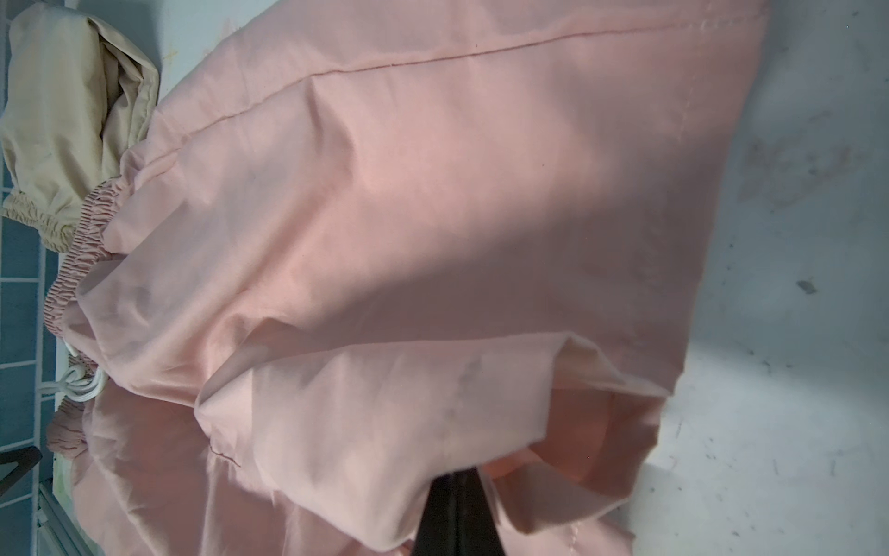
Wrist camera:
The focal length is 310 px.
1. Relative to the gripper, where exactly is the pink cloth @ (409, 230): left/right, above/below, ahead/behind, in mm? Just the number. Use signs: + is right and up and forward.
-19, +40, +94
